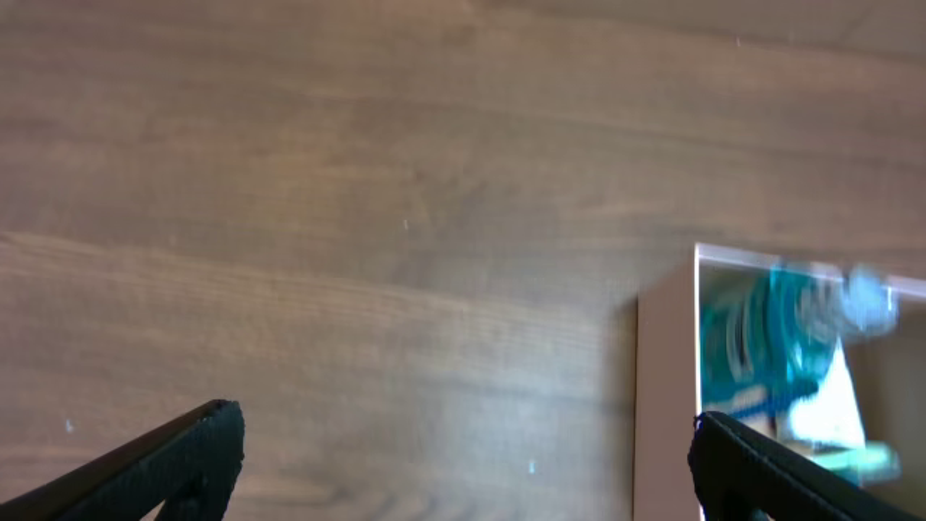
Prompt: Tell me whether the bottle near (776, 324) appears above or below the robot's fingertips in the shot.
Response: above

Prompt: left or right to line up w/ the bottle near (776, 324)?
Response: right

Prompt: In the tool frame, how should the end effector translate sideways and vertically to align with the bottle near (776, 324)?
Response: right by 189 mm, down by 87 mm

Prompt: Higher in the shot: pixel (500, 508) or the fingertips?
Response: the fingertips

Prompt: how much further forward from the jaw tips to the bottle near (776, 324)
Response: 167 mm

